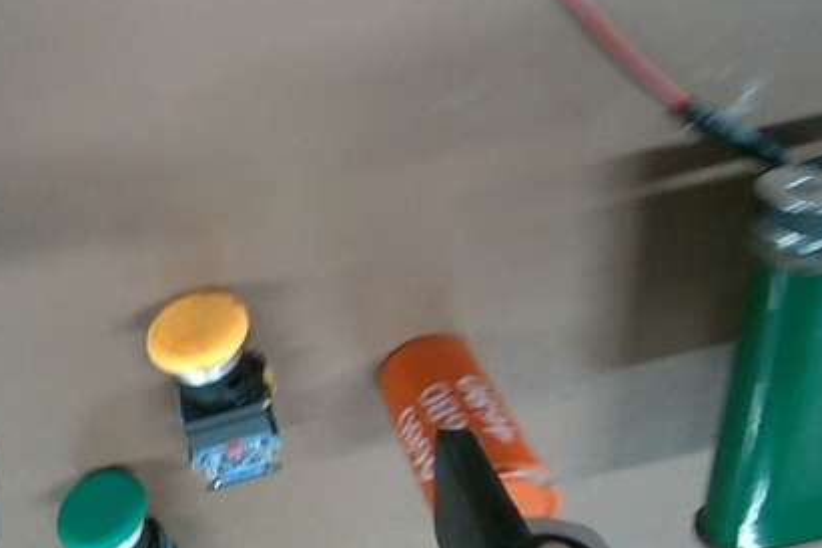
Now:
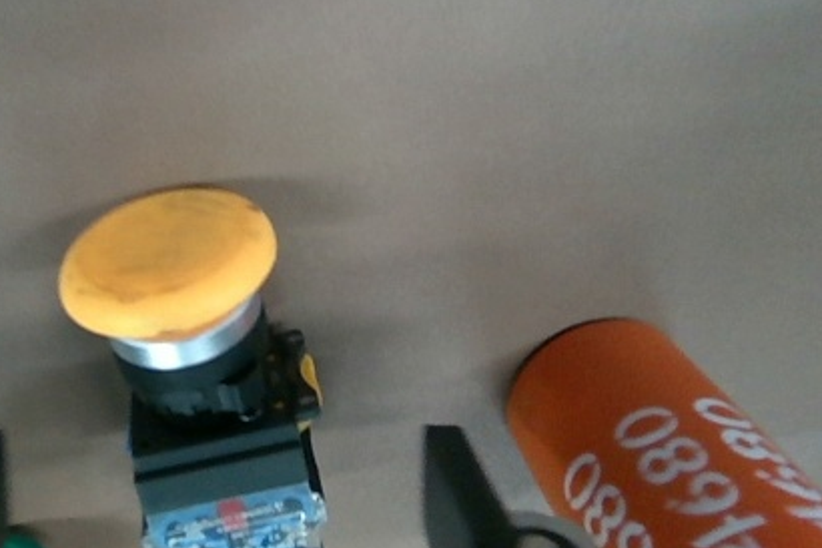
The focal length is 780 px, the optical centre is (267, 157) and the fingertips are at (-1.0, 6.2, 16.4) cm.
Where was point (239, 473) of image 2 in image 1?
[237, 428]
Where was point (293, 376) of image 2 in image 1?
[261, 379]
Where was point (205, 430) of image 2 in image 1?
[219, 409]
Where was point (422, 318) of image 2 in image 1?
[327, 342]
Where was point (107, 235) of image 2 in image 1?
[167, 322]
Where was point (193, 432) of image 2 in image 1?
[213, 410]
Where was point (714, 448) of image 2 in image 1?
[461, 402]
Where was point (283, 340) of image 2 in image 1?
[255, 361]
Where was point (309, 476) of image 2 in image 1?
[272, 427]
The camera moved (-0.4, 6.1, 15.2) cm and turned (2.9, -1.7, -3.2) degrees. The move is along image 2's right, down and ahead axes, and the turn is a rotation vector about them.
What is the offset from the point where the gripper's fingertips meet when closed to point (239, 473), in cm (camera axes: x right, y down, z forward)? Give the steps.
Same point in image 1: (237, 428)
Lens distortion: small
Without the rotation = (237, 428) rotated by (-2.9, 1.7, 3.2) degrees = (243, 471)
Parallax in x = 243 - 239 = 4 px, too small to triangulate
Estimated depth: about 14.7 cm
Right of the camera = (x - centre x) * depth / focal length = (239 - 267) * 14.7 / 780 = -0.5 cm
Down from the camera = (y - centre y) * depth / focal length = (473 - 157) * 14.7 / 780 = 6.0 cm
Offset = (right, down, depth) - fingertips = (-0.5, 6.0, 14.7) - (-1.0, 6.2, 16.4) = (0.5, -0.2, -1.7) cm
Between the fingers? yes
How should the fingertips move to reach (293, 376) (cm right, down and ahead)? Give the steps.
Same point in image 1: (261, 379)
Lens distortion: small
Without the rotation = (261, 379) rotated by (-2.9, 1.7, 3.2) degrees = (271, 422)
Parallax in y = 422 - 376 = 46 px
Pixels from centre = 422 - 157 = 265 px
Depth = (focal length * move down - pixels from centre * move ahead) / parallax = (780 * 6.1 - 265 * 15.2) / 46 = (4758 - 4028) / 46 = 730 / 46 = 15.9 cm
Right of the camera = (x - centre x) * depth / focal length = (293 - 267) * 15.9 / 780 = 0.5 cm
Down from the camera = (y - centre y) * depth / focal length = (376 - 157) * 15.9 / 780 = 4.5 cm
Offset = (right, down, depth) - fingertips = (0.5, 4.5, 15.9) - (-1.0, 6.2, 16.4) = (1.5, -1.7, -0.5) cm
Between the fingers? maybe
